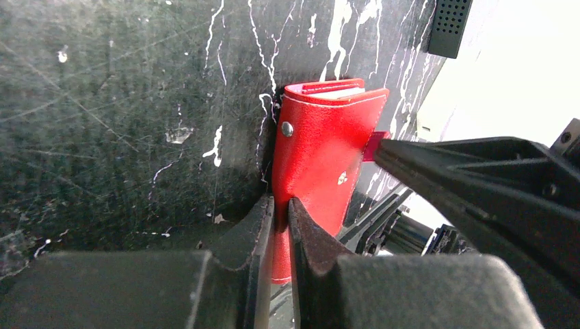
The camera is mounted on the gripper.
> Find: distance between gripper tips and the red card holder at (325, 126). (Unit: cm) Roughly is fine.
5
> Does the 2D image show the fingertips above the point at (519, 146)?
no
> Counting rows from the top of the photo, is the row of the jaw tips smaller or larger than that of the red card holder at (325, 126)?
larger
